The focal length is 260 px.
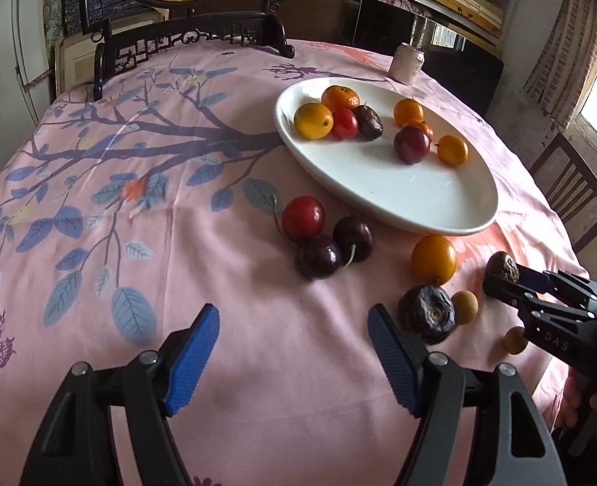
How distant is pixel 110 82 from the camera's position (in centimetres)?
30.2

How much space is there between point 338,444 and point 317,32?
129.3cm

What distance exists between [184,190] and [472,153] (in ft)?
1.069

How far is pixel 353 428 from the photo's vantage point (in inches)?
4.47

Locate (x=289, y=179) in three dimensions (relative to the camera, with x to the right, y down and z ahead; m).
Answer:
(-0.007, -0.052, 0.210)

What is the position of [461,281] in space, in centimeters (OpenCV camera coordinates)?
(13.7, 3.3, 18.4)

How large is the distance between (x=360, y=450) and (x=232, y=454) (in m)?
0.069

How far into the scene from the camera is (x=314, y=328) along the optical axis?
14.5 centimetres

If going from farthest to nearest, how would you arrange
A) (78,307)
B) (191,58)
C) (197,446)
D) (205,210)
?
(191,58) → (205,210) → (78,307) → (197,446)

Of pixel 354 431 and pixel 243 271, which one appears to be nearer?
pixel 354 431

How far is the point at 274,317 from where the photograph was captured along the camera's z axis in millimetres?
145

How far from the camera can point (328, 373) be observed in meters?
0.131

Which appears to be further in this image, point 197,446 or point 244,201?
point 244,201

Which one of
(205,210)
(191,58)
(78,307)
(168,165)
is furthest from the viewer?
(191,58)

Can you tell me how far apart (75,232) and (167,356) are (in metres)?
0.158

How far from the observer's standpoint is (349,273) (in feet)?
0.559

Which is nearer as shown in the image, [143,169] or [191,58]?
[143,169]

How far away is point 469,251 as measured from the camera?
0.204 metres

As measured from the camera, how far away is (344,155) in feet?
0.762

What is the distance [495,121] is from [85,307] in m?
1.887

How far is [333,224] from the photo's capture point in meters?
0.191

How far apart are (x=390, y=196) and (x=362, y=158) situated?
0.051 m

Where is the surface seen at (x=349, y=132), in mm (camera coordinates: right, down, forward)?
(51, -108, 233)
